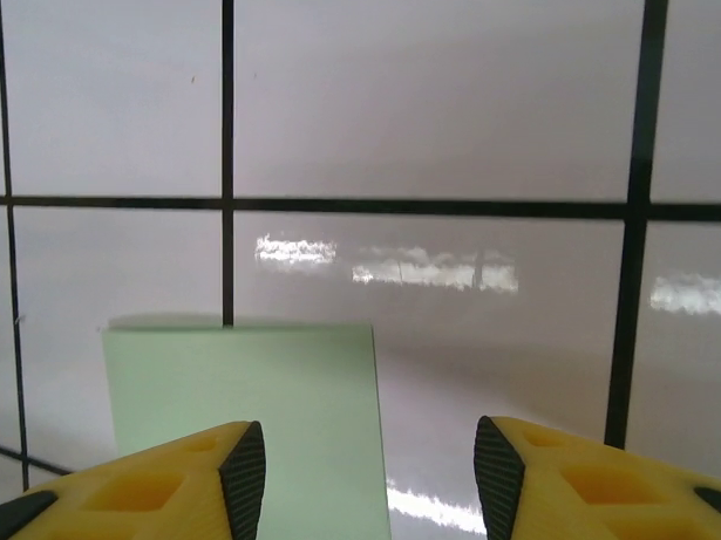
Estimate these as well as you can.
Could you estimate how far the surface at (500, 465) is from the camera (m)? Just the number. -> 0.078
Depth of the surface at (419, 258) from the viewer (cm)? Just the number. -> 10.9
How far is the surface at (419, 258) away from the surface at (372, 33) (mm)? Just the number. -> 54
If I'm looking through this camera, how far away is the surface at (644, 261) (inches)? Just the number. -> 3.6
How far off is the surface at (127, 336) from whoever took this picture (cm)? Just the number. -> 15.0
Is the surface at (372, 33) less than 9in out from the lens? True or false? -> True
